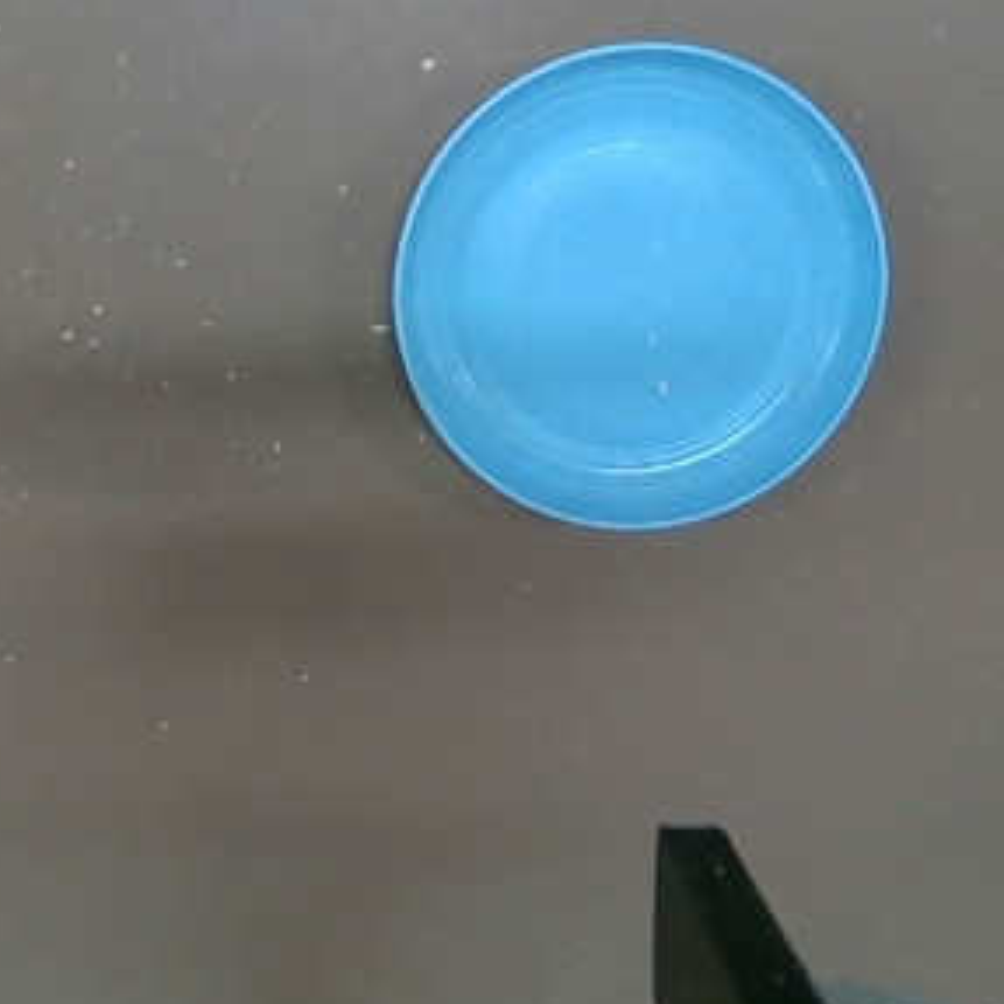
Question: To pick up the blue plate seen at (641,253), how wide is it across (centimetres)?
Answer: My estimate is 19.7 centimetres.

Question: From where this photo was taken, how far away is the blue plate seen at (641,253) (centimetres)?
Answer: Close to 56.0 centimetres.

